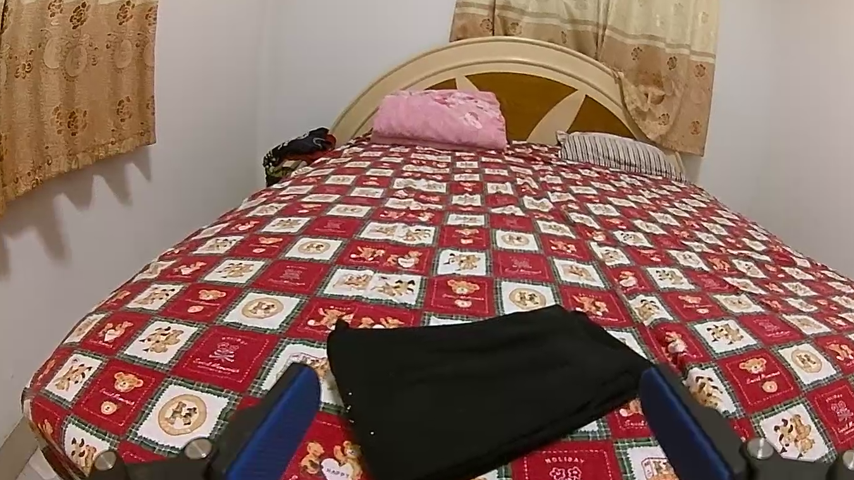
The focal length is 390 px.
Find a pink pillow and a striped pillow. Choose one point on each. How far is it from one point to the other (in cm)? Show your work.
Pink pillow: pixel (438, 118), depth ≈ 151.6 cm
Striped pillow: pixel (582, 147), depth ≈ 163.8 cm
Difference across the image ≈ 63.3 cm
Depth difference = 163.8 - 151.6 = 12.2 cm
Straight-line distance = √(difference across the image² + depth difference²) = √(63.3² + 12.2²) = 64.5 cm
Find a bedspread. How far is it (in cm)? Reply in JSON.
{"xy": [374, 235], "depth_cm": 67.1}
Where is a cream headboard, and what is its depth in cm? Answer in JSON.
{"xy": [550, 90], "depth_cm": 180.5}
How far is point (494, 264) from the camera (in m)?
0.605
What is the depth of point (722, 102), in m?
1.785
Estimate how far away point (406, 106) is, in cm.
152.9
